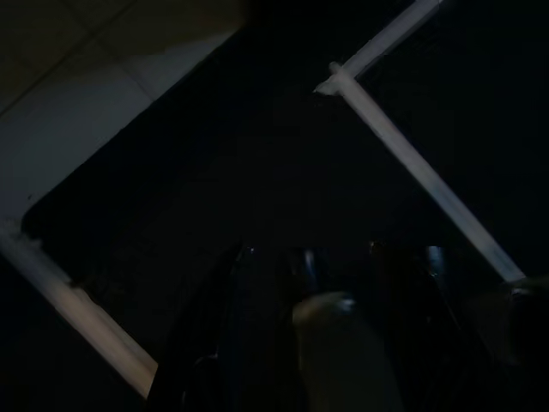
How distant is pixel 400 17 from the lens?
2.057ft

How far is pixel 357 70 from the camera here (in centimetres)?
63.4

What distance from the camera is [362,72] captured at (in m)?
0.634

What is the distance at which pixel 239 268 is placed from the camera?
95 millimetres

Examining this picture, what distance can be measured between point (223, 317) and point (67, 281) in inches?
25.93

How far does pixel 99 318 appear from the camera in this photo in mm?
615

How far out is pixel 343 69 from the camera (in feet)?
2.074

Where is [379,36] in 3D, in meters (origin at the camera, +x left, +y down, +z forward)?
(-0.186, -0.306, 0.627)

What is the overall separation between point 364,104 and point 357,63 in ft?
0.248

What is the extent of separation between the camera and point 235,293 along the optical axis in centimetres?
8.7

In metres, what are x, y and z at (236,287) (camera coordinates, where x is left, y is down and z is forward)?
(0.010, 0.021, 0.089)

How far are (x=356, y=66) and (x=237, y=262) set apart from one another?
2.031 feet

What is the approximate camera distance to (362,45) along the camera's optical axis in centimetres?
62.9

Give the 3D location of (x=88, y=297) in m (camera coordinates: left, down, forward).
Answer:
(0.335, 0.164, 0.617)

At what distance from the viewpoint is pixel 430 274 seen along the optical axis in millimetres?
86
